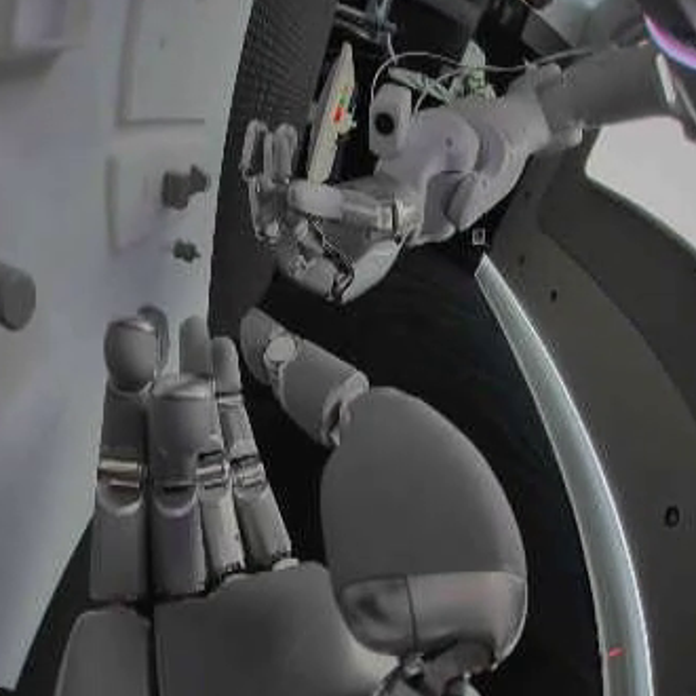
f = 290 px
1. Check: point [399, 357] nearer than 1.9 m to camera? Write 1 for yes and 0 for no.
1
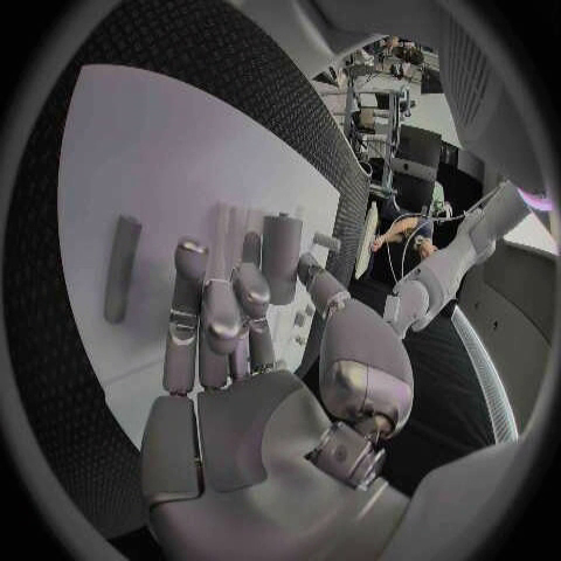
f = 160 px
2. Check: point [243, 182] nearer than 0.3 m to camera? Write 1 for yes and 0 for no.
1
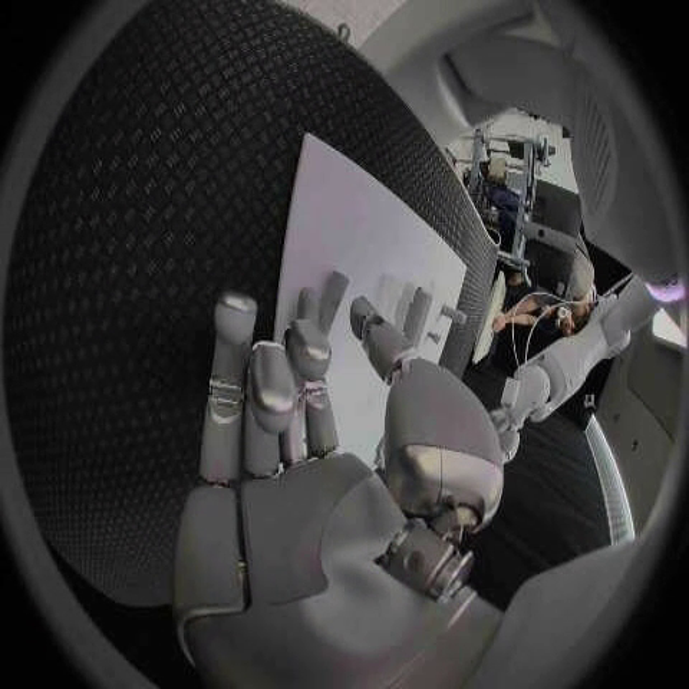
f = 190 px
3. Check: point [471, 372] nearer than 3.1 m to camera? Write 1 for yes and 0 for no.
1
